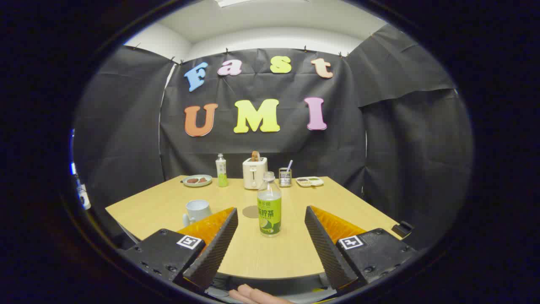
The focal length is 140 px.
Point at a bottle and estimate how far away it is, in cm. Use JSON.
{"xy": [268, 193], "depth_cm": 30.7}
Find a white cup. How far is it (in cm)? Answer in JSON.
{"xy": [199, 204], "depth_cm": 35.3}
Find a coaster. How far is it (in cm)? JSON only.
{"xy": [250, 211], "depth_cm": 46.6}
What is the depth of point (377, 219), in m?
0.301
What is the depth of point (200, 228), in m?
0.091
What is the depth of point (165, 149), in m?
0.907
